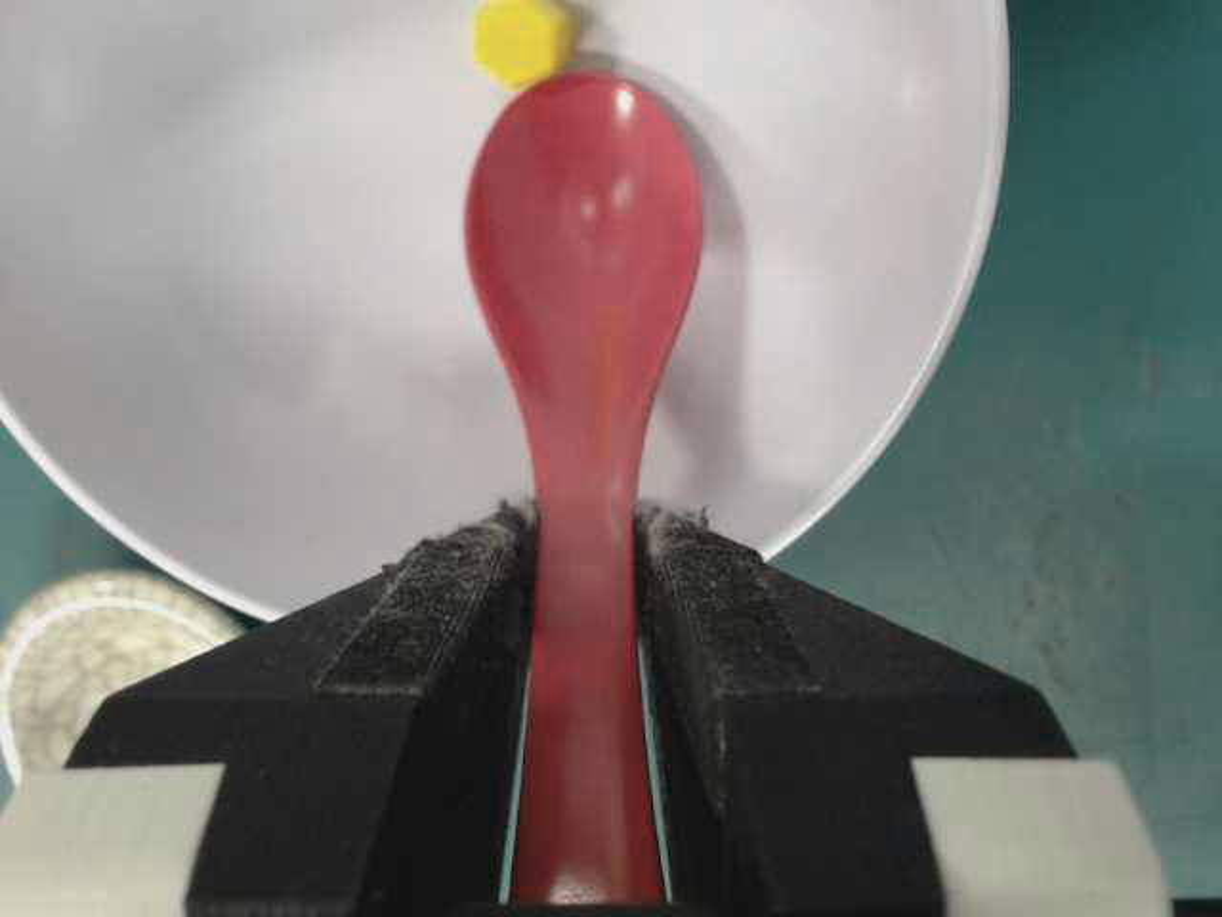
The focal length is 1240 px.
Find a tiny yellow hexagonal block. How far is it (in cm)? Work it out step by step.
Position in the image: (522, 39)
Opposite edges: (472, 45), (575, 45)
Size in the image = 575 - 472 = 103 px
True size ≈ 1.6 cm
Distance = focal length · true size / size in the image = 1240 · 1.6 / 103 = 19.3 cm
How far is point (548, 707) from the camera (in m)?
0.152
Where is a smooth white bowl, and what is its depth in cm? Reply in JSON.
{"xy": [230, 342], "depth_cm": 19.8}
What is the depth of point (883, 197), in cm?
17.2
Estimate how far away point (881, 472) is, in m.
0.236
